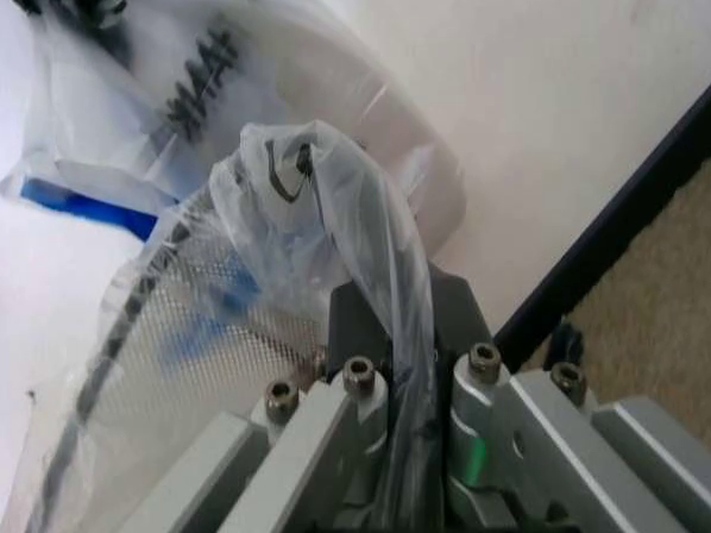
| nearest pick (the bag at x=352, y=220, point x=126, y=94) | The bag at x=352, y=220 |
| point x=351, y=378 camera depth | 4 in |
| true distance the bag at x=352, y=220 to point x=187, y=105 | 12 in |
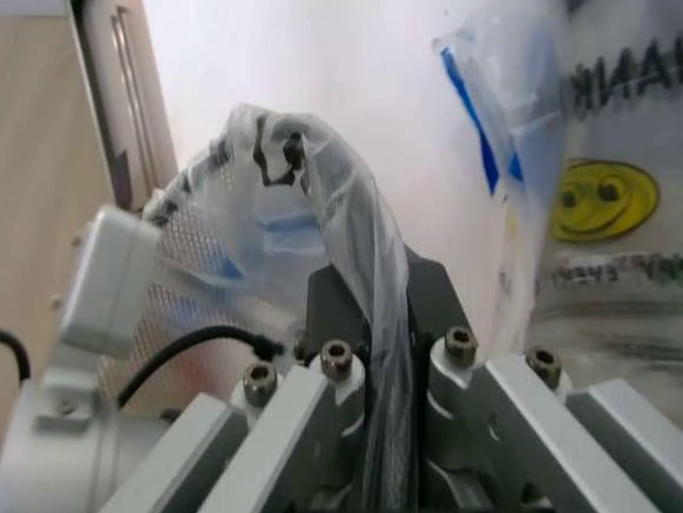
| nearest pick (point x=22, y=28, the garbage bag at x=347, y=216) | The garbage bag at x=347, y=216 |
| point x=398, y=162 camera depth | 21 in |
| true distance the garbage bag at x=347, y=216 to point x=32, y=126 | 83 in |
